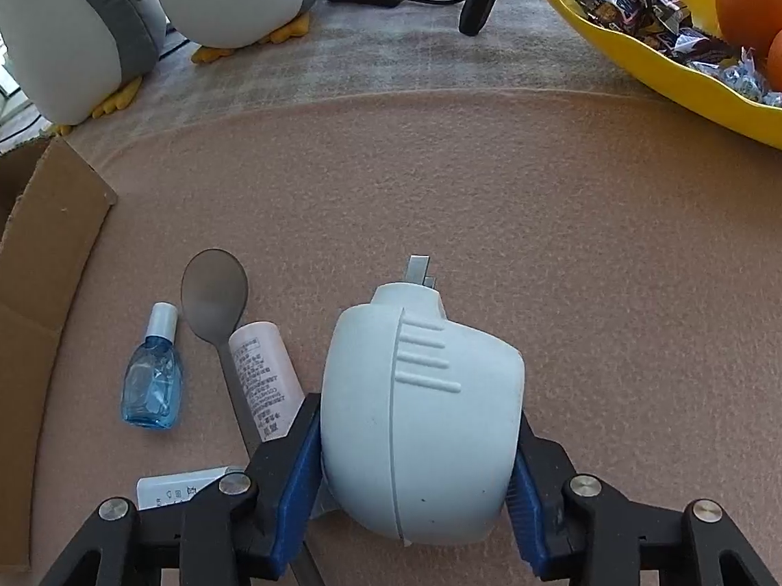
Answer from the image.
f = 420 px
Q: What does the white charger @ (x=420, y=407) measure across?
A: Approx. 0.047 m.
